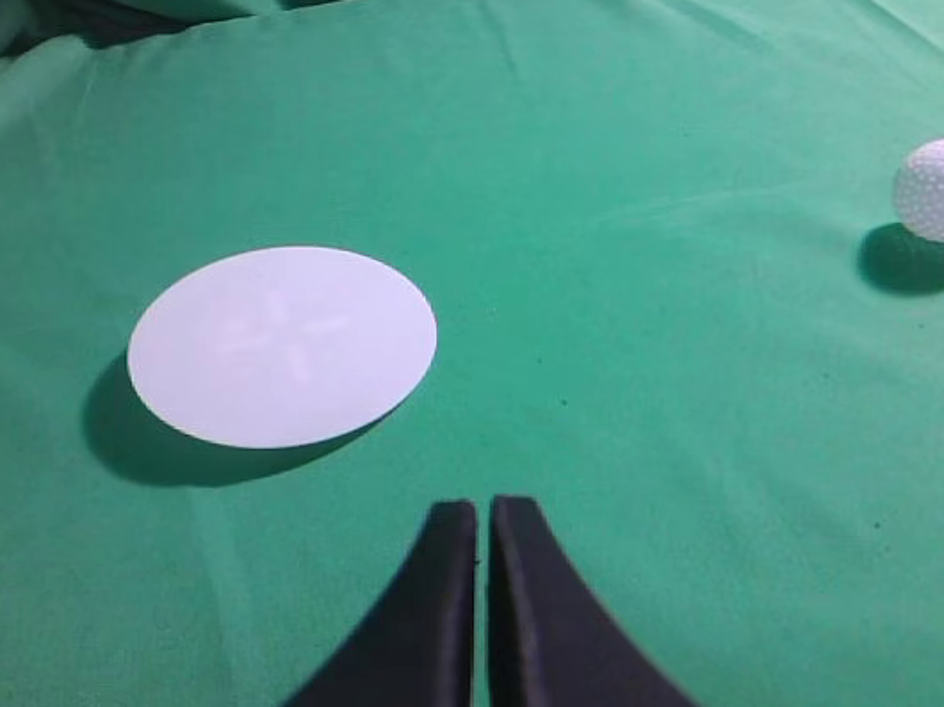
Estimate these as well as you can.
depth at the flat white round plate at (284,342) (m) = 0.35
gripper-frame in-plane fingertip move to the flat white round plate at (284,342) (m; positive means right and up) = (-0.08, -0.05)
